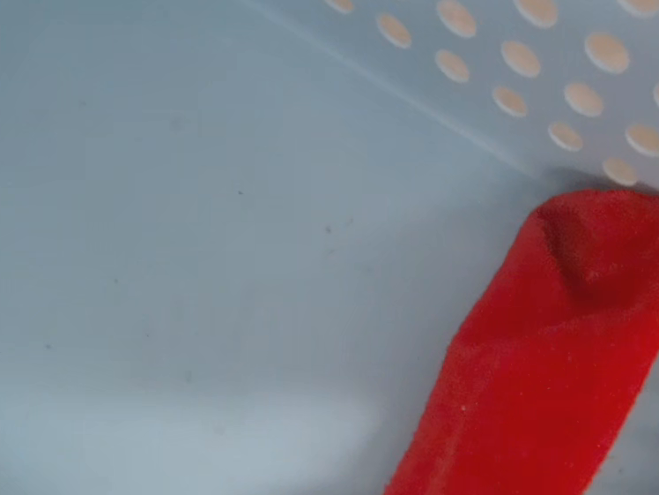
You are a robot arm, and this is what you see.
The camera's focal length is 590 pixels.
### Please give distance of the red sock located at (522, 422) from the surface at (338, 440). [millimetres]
Roughly 56 millimetres

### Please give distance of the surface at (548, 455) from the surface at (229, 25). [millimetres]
Roughly 126 millimetres

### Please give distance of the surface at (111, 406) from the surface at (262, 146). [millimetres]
Roughly 72 millimetres

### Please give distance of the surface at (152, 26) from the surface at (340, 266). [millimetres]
Roughly 71 millimetres

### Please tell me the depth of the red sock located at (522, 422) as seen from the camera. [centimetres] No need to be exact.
Roughly 11 centimetres

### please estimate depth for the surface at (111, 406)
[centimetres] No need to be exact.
Roughly 16 centimetres

